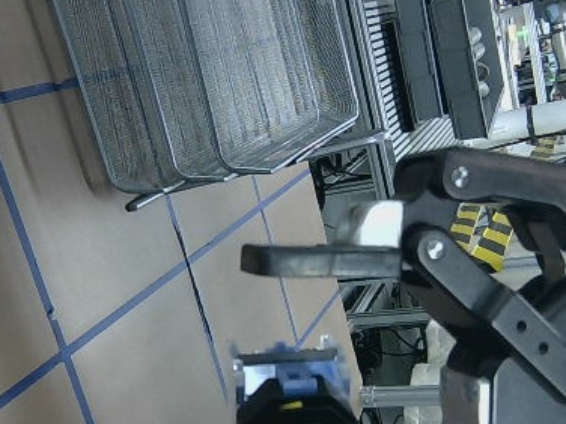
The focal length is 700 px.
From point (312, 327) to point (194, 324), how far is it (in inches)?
14.84

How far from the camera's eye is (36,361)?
61.9 centimetres

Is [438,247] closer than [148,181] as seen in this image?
Yes

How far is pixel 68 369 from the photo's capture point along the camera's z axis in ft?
2.149

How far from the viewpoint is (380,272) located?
7.12 inches

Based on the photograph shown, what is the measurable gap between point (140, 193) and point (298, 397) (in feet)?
1.972

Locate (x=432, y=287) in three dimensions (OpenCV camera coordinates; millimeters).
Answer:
(40, 20, 185)

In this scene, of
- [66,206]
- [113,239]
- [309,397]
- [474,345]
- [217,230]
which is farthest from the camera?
[217,230]

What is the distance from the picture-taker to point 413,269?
0.605 ft

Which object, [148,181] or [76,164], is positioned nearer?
[76,164]

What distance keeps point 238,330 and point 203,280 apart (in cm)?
10.8

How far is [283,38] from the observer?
0.914 meters

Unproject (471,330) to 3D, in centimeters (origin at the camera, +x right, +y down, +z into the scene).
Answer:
(5.1, 3.2, 18.8)

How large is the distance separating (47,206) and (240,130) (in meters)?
0.245

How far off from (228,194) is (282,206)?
17.9cm

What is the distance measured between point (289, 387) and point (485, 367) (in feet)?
0.174

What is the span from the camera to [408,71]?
190.5 centimetres

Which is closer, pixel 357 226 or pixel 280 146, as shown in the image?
pixel 357 226

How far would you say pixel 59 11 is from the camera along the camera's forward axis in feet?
2.282

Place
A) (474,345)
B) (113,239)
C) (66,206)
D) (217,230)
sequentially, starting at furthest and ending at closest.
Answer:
(217,230) → (113,239) → (66,206) → (474,345)

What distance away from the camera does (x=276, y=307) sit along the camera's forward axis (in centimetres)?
107.8

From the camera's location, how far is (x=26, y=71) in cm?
66.1

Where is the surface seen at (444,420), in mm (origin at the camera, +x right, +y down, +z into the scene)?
(46, 59, 196)
